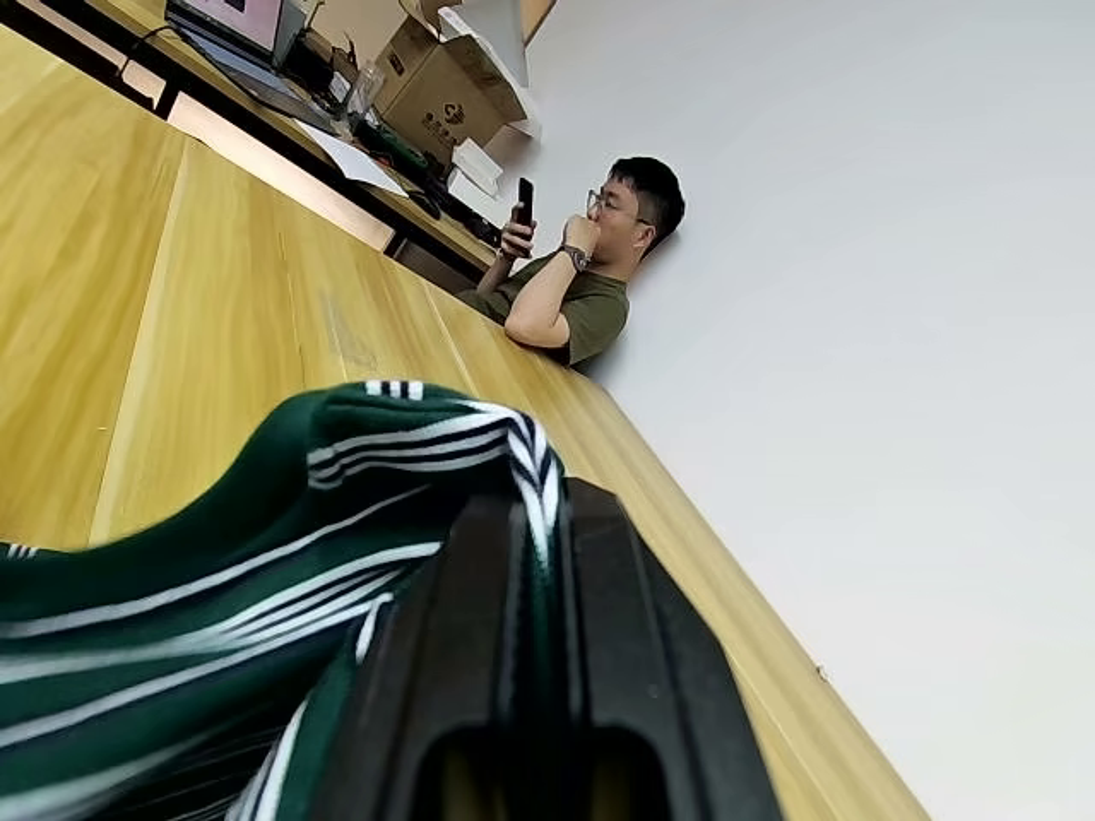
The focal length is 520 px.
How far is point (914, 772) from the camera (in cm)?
63.6
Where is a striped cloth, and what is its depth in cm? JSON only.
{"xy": [313, 517], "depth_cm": 9.8}
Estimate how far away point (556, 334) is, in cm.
101.8
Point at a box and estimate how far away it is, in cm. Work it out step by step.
Pixel: (447, 94)
Opposite edges: (390, 125), (485, 53)
Span in the image = √((485 - 390)² + (125 - 53)²) = 119 px
Physical span ≈ 31.3 cm
Distance from the camera = focal length · physical span / span in the image = 520 · 31.3 / 119 = 136.8 cm
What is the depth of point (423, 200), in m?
1.355
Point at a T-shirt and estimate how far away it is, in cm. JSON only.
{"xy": [594, 325], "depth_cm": 108.8}
